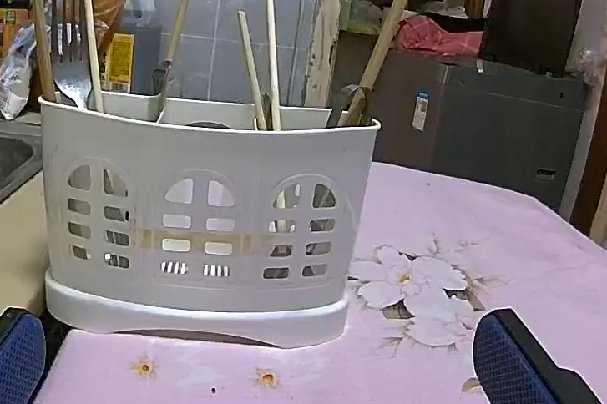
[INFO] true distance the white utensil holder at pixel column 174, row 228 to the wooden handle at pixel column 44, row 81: 109 mm.
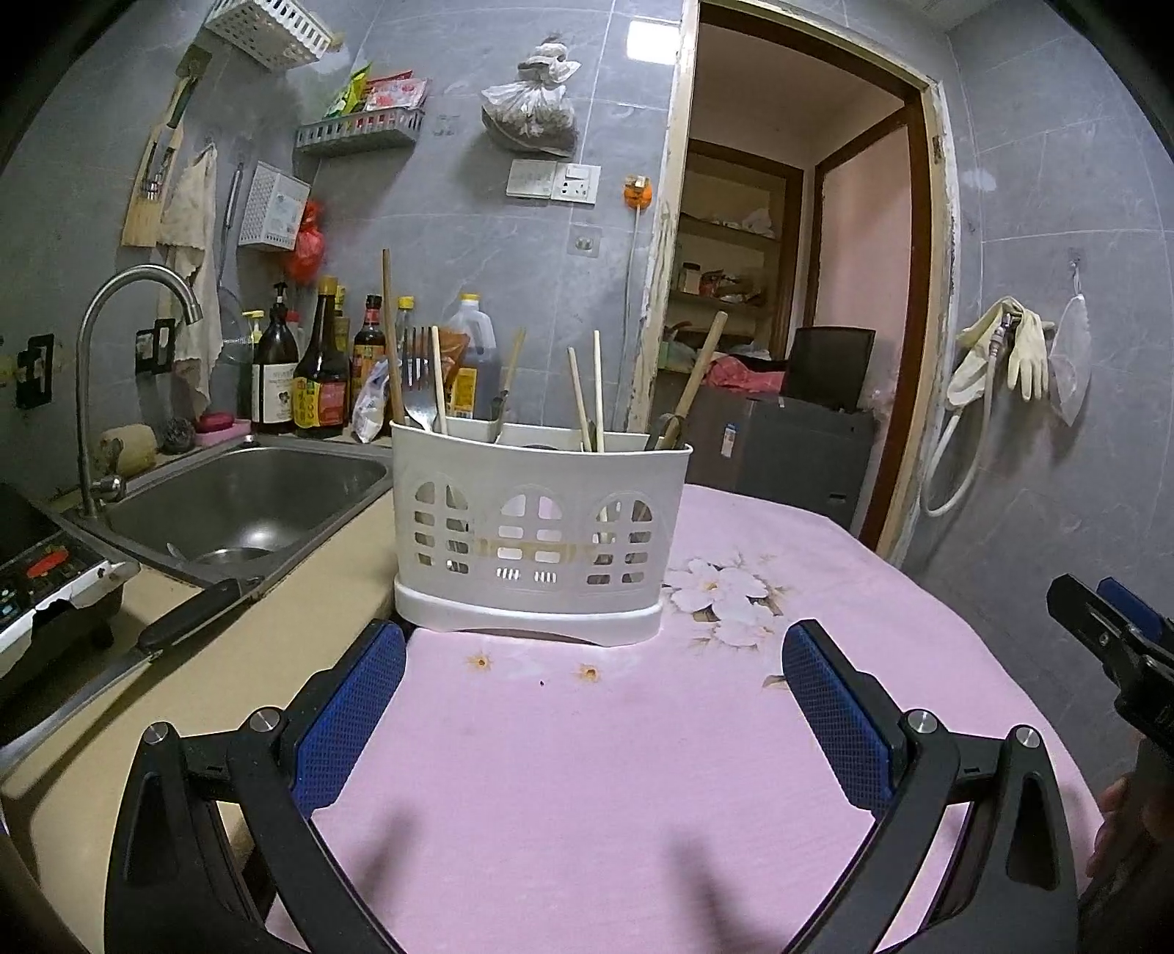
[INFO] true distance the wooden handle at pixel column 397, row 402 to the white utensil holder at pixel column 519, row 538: 113 mm.
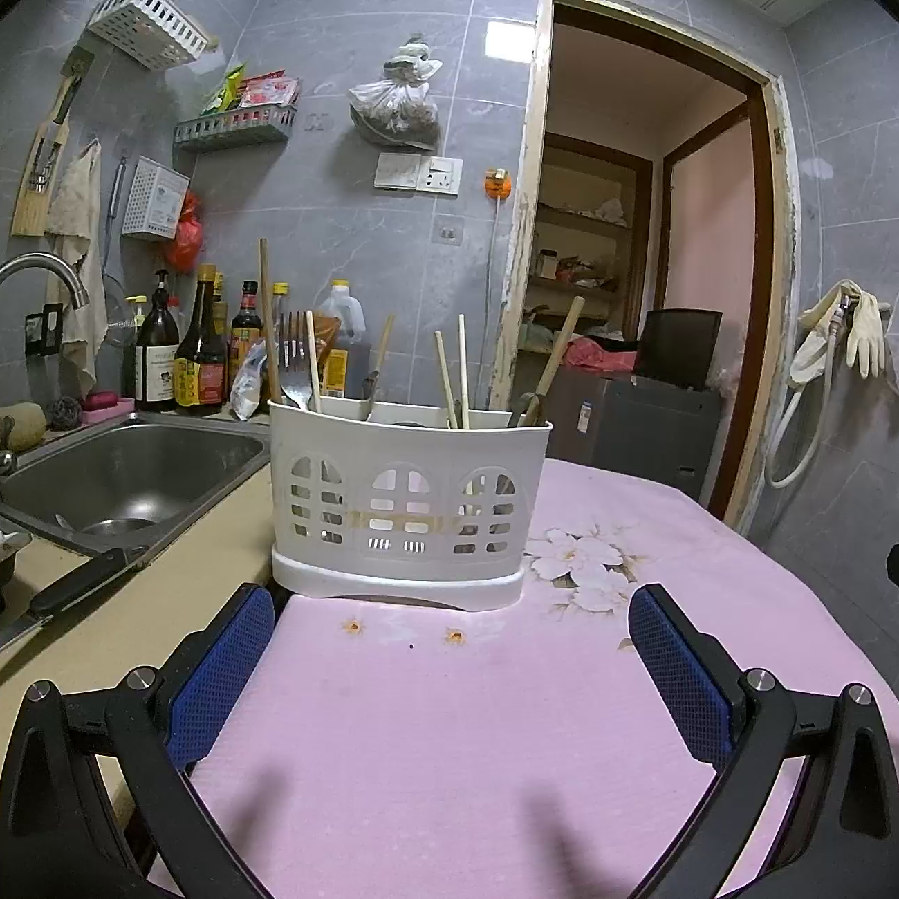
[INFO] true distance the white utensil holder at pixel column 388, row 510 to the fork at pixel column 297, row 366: 124 mm.
